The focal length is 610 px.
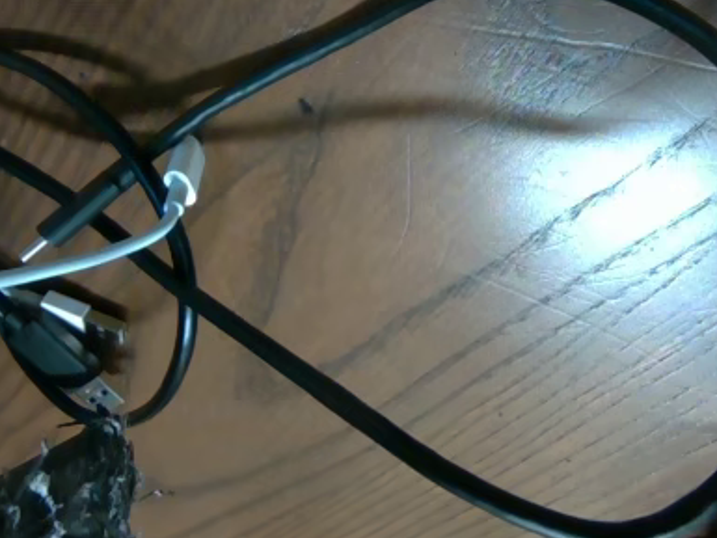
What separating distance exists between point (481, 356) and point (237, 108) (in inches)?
3.91

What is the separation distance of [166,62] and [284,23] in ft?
0.108

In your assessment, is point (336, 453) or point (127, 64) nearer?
point (127, 64)

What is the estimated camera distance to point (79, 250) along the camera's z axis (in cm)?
19.5

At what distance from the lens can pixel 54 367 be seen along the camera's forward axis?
0.203m

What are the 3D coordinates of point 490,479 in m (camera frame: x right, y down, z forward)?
(0.048, 0.076, 0.214)

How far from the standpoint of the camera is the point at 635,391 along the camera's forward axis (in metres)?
0.176

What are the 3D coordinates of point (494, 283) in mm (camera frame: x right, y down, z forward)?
(38, 4, 166)

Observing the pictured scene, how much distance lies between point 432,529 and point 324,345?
0.327 feet

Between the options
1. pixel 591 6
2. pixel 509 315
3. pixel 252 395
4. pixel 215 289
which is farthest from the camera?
pixel 252 395

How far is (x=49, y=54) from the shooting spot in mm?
159

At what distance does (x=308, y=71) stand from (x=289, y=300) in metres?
0.072

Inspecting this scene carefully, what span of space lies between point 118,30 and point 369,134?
0.065 meters

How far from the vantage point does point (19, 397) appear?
24.9 centimetres

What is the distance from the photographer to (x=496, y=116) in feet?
0.456

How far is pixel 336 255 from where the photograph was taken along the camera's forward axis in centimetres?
17.4

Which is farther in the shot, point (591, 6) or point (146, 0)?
point (146, 0)

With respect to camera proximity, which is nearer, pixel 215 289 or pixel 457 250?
pixel 457 250

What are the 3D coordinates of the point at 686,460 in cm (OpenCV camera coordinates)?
(10.7, 6.3, 18.7)

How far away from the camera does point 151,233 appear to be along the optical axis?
16.4 centimetres

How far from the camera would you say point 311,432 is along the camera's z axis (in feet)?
0.726

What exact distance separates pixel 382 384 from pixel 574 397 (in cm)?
6.1

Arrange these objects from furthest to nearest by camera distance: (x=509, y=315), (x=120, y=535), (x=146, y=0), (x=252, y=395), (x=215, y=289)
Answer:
(x=252, y=395) → (x=215, y=289) → (x=509, y=315) → (x=146, y=0) → (x=120, y=535)
